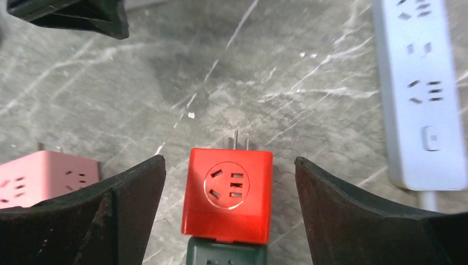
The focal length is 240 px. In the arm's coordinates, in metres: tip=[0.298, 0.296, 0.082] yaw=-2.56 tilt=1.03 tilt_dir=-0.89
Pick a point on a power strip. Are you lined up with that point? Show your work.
Power strip: at (420, 92)
Spot straight below the gripper: (233, 162)
Offset right in the picture ≈ 0.139 m
Offset up in the picture ≈ 0.052 m
Picture right, in the arm's axes = (cos(yaw), sin(yaw)) = (cos(-2.56), sin(-2.56)) = (-0.836, -0.549)
Picture up, in the arm's axes = (-sin(yaw), cos(yaw)) = (0.549, -0.836)
Move = offset right · picture right + offset up · picture up = 0.139 · (-0.836, -0.549) + 0.052 · (0.549, -0.836) = (-0.088, -0.120) m
Target = tip + move = (0.298, 0.296) + (-0.088, -0.120) = (0.210, 0.176) m
Distance to move = √((-0.088)² + (-0.120)²) = 0.149 m
Lined up (within 0.02 m)? 0.149 ≥ 0.02, so no
